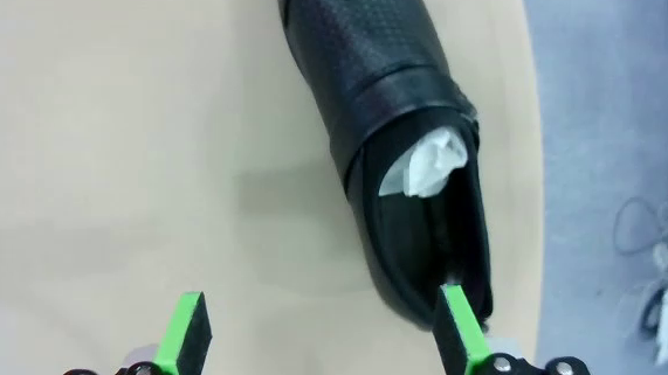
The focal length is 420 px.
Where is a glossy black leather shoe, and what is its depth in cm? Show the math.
Pixel: (364, 41)
Opposite edges: (326, 127), (452, 81)
Size in pixels = sqrt((452 - 326)^2 + (127 - 81)^2) = 134 px
Real size ≈ 6.4 cm
Depth = focal length * real size / size in pixels = 420 * 6.4 / 134 = 20.1 cm
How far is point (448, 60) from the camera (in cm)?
27.2
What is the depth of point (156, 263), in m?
0.28
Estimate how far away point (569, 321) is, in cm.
140.0
